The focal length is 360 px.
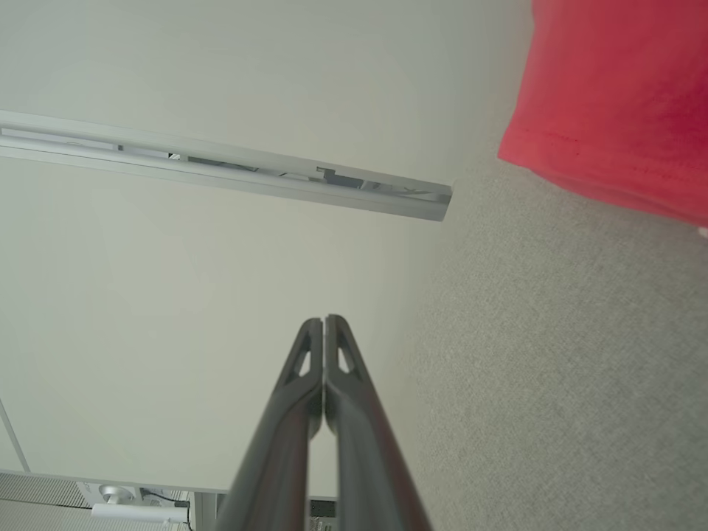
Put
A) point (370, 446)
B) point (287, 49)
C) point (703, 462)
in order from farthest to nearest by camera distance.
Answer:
point (287, 49) > point (703, 462) > point (370, 446)

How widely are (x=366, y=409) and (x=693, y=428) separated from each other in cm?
14.4

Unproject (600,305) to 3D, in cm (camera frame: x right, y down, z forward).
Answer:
(11.9, 2.0, 18.5)

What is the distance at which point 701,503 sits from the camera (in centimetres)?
12.8

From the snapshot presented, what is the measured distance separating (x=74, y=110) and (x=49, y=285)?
0.376 m

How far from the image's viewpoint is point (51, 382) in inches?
32.50

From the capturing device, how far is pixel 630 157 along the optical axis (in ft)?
0.463

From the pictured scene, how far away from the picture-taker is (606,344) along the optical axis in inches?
7.00

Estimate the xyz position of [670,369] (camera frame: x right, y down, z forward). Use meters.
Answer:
(0.126, 0.041, 0.149)

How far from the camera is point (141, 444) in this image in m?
0.936

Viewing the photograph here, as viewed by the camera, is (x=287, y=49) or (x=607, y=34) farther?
(x=287, y=49)

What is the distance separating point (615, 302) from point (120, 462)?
1.252 metres

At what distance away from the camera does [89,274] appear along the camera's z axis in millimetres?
724

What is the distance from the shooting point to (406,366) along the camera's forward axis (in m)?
0.420

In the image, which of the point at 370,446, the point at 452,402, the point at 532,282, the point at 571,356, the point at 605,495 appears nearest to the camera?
the point at 370,446

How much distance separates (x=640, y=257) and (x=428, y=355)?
0.219 m

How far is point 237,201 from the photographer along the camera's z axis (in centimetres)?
69.9

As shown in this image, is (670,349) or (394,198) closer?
(670,349)

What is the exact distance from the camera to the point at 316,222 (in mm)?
728

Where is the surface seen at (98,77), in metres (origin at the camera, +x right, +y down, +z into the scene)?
(-0.429, -0.317, 0.589)

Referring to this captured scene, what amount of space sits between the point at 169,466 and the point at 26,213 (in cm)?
77.4

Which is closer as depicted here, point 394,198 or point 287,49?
point 287,49

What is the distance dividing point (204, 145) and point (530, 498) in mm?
679
